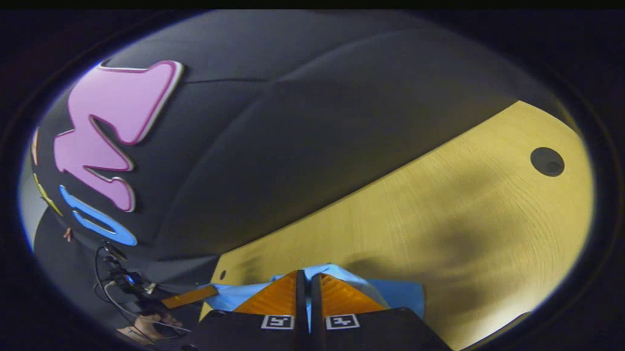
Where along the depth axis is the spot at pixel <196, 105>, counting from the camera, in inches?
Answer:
The distance from the camera to the spot at pixel <196, 105> is 7.4 in.
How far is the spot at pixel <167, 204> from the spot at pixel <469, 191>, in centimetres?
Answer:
The 3D distance between the spot at pixel <167, 204> and the spot at pixel <469, 191> comes to 52.4 cm.
